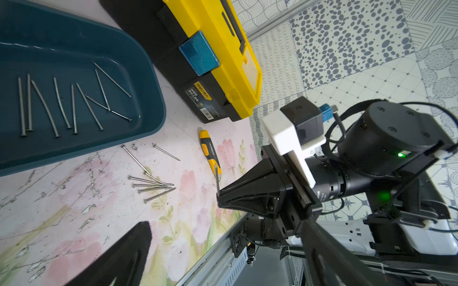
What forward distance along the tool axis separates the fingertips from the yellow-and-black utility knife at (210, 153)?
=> Roughly 13.1 in.
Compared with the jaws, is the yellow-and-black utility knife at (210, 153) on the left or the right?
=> Left.
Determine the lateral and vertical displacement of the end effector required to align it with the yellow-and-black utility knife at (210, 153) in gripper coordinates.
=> 1.7 in to the left; 6.1 in down.
